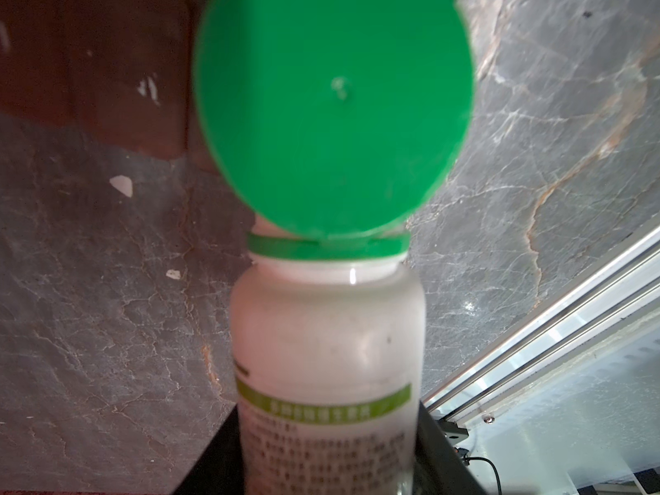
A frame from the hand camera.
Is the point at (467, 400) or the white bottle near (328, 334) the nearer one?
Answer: white bottle near (328, 334)
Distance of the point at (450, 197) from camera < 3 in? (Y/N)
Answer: N
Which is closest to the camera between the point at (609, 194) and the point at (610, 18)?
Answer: point at (610, 18)
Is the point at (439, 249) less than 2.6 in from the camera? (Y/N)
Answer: N
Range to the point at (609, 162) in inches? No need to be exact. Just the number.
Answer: 5
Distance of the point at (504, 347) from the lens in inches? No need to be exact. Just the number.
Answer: 8
